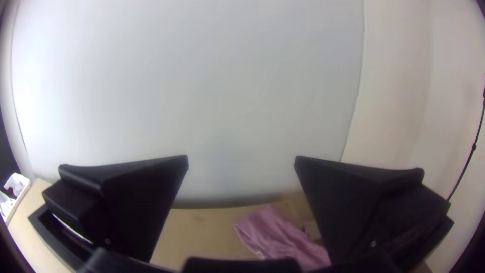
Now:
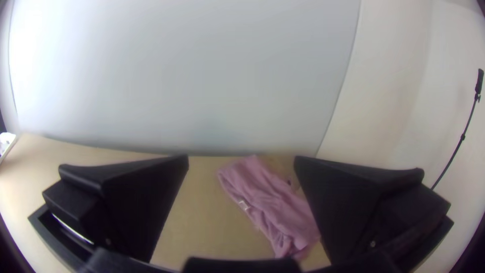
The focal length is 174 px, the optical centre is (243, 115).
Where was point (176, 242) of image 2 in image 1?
out of view
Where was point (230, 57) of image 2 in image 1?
[236, 111]
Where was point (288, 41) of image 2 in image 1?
[294, 85]
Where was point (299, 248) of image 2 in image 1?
out of view
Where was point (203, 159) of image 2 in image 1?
[219, 211]
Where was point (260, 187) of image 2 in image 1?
[276, 237]
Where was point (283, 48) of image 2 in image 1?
[289, 93]
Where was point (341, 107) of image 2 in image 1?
[352, 139]
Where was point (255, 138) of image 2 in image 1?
[269, 182]
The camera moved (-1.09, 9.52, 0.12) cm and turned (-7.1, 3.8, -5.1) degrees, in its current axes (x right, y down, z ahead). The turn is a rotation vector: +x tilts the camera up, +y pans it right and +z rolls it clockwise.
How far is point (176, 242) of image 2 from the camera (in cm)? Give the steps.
Match in image 1: out of view, so can't triangulate
Depth by eye ≈ 26.1 cm
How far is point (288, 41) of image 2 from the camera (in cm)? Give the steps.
Match in image 1: (294, 85)
Lens distortion: too large to triangulate
Depth by eye ≈ 51.4 cm
